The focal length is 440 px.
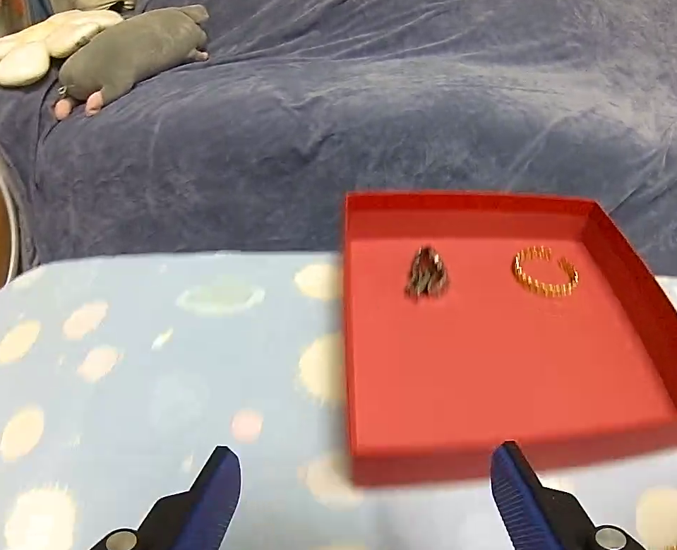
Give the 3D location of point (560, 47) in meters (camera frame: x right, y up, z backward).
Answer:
(0.545, 0.609, -0.911)

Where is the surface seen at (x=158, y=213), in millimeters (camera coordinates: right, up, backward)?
(-381, 139, -870)

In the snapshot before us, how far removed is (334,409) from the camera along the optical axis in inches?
10.30

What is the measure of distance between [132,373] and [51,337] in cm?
11.2

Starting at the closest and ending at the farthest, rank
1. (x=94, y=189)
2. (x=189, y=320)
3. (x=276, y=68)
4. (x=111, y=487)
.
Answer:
(x=111, y=487) < (x=189, y=320) < (x=94, y=189) < (x=276, y=68)

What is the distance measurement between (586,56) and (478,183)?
589 mm

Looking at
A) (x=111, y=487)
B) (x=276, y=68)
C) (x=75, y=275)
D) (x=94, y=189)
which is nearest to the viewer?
(x=111, y=487)

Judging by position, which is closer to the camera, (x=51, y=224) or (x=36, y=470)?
(x=36, y=470)

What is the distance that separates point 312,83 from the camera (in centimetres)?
83.0

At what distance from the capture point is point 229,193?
836mm

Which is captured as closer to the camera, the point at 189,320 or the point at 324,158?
the point at 189,320

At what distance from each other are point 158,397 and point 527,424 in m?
0.24

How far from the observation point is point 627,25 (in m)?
0.89

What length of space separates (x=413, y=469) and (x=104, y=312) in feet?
0.96

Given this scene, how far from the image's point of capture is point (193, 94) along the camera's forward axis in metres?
0.82

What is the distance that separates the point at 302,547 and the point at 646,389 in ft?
0.85

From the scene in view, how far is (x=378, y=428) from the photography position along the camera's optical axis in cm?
24.7

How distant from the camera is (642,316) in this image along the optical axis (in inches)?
11.22

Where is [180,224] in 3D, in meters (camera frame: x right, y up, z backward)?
(-0.331, 0.114, -0.877)

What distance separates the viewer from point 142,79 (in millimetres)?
926

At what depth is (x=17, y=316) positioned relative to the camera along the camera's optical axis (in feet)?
1.17

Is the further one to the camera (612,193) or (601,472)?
(612,193)

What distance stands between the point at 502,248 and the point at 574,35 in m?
0.93
